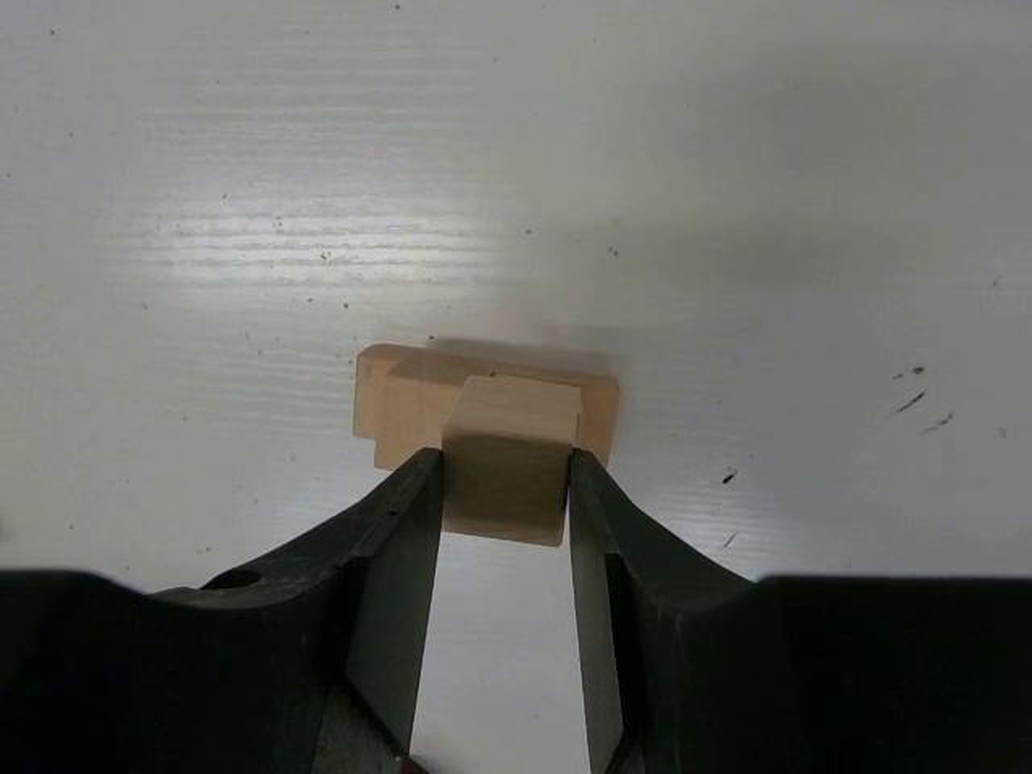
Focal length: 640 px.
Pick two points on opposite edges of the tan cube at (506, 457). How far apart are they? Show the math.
Actual size ≈ 4.2 cm
Endpoints: (494, 538), (518, 378)
Size in pixels = √((518 − 494)² + (538 − 378)²) = 162 px
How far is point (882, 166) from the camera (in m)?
0.20
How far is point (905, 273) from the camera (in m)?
0.21
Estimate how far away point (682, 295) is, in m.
0.21
